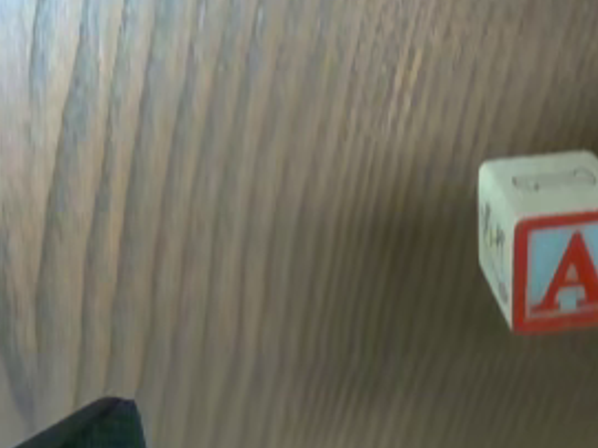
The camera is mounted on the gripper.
(1) What's the depth to the point at [164, 107]?
Solution: About 0.163 meters
(2) Estimate how far from the lens the point at [577, 179] is.
Solution: About 0.156 meters
(3) the depth at the point at [332, 321]?
Solution: About 0.192 meters
(4) How far is the point at [290, 215] from me, looking through this camera?
Solution: About 0.177 meters
(5) Need the farther of the point at [232, 107] and the point at [1, 402] from the camera.
Solution: The point at [1, 402]
(6) What's the 3D distance the point at [577, 179] to the point at [290, 215]?
Solution: About 0.069 meters
(7) distance from camera to the point at [497, 157]?
Solution: About 0.170 meters
(8) Let me check the distance from the point at [1, 402] to the point at [497, 157].
Solution: About 0.141 meters
